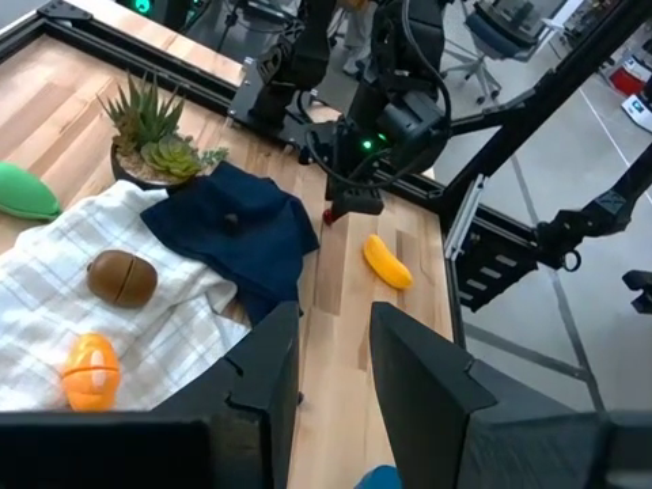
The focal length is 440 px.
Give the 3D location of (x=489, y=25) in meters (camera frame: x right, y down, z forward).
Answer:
(1.315, -1.771, 3.621)

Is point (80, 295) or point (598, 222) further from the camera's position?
point (598, 222)

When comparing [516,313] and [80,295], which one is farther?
[516,313]

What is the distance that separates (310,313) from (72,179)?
0.335m

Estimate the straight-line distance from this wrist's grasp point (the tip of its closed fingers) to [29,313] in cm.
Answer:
38.6

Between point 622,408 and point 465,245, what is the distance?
1923mm

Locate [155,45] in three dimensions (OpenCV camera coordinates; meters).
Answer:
(-0.300, -0.350, 0.757)

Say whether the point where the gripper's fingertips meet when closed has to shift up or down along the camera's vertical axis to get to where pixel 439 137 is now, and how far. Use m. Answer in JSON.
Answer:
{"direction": "up", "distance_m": 0.135}

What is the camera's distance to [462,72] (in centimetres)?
415.3

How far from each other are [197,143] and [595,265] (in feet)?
10.397

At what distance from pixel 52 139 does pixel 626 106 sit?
23.074 ft

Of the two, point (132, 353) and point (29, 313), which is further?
point (132, 353)

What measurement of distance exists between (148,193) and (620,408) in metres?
2.484

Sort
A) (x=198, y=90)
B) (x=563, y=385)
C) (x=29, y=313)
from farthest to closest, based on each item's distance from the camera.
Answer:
(x=563, y=385)
(x=198, y=90)
(x=29, y=313)

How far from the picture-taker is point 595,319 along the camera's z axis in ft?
8.576

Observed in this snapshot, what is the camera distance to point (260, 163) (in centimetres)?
70.0

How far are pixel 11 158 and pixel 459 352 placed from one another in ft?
1.924

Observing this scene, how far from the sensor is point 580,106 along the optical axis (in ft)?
17.470

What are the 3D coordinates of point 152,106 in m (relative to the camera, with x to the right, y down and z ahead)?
(-0.205, -0.163, 0.508)

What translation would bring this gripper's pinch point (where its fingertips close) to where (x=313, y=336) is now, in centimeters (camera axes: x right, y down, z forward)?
(-2.1, 9.3, 43.1)

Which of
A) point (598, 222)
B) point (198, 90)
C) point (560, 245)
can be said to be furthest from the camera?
point (560, 245)

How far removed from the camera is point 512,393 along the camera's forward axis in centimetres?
6.4

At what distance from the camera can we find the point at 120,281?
1.360 ft

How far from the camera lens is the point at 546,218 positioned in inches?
123.24

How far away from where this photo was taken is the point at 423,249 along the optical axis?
75.6 centimetres

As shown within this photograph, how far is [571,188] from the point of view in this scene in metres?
3.671

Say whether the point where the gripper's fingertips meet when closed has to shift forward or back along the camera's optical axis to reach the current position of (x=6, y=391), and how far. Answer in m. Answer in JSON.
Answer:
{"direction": "forward", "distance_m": 0.225}
